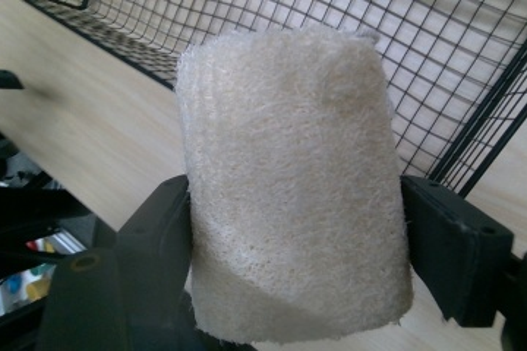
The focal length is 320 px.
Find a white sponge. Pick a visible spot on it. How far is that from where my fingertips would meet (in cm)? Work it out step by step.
Where the fingertips would meet: at (294, 193), depth ≈ 11.2 cm
White sponge: at (300, 265), depth ≈ 7.7 cm
Forward = object depth - fingertip depth = 7.7 - 11.2 = -3.5 cm
Right of the fingertips ≈ -0.1 cm
Down from the fingertips ≈ 1.5 cm
Total distance = √(forward² + right² + down²) = √((-3.5)² + (-0.1)² + 1.5²) = 3.8 cm
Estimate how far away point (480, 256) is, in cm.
6.5
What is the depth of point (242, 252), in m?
0.079
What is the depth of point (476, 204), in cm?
20.6
